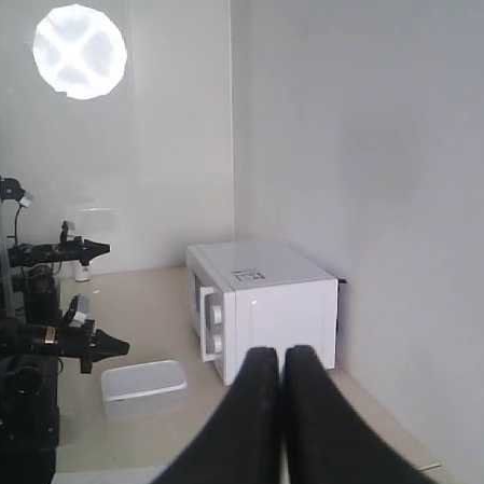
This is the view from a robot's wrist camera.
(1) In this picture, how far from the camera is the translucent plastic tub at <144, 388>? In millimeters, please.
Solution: 1167 mm.
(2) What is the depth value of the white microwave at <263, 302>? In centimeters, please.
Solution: About 124 cm from the camera.
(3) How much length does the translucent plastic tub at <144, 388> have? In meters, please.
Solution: 0.18 m end to end.
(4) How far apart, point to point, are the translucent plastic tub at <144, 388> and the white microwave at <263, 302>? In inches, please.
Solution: Close to 13 in.
